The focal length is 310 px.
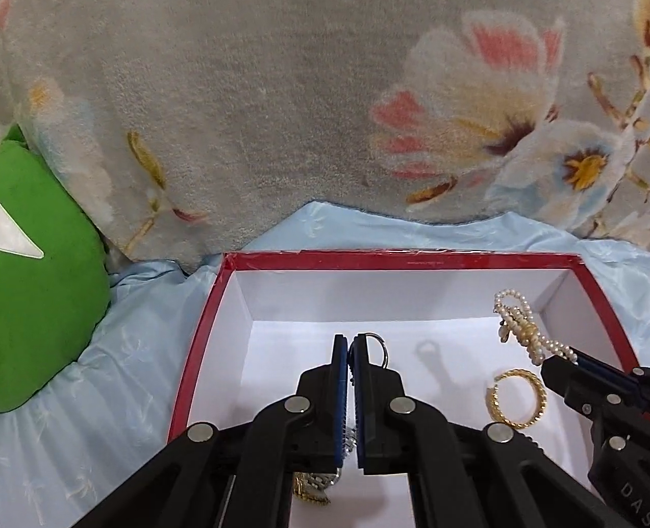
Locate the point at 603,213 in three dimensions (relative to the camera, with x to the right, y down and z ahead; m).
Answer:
(0.407, -0.075, 0.322)

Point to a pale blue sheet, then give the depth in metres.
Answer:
(110, 349), 0.268 metres

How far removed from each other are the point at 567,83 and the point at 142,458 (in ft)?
1.682

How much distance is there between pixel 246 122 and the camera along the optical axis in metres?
0.247

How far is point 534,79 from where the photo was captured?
7.69 inches

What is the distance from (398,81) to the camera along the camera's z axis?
21.8 cm

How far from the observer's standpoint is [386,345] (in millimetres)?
281

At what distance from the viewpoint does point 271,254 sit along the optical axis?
0.248 metres

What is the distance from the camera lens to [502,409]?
0.220 m

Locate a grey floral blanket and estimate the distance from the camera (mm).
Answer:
[299,83], 224 mm

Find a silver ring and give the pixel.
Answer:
(379, 349)

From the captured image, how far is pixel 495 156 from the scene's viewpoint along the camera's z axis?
268 mm

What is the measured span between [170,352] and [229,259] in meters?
0.114

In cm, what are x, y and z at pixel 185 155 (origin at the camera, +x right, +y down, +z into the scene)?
(-13.3, -10.1, 26.4)

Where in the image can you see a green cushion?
[8, 282]

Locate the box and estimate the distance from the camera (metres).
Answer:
(401,261), 0.245 metres

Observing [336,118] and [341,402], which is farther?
[336,118]

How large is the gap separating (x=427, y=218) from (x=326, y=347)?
179 millimetres

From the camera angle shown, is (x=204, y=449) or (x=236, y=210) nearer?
(x=204, y=449)

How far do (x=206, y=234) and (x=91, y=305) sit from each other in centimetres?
17.3

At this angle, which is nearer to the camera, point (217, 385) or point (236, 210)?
point (217, 385)

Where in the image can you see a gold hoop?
(519,397)

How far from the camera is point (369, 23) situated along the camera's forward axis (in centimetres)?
18.0
